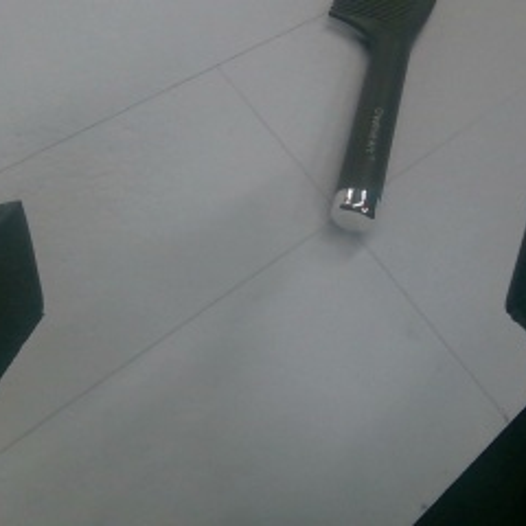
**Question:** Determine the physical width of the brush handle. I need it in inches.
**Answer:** Approximately 0.7 inches

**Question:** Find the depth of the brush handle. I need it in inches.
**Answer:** Approximately 7.6 inches

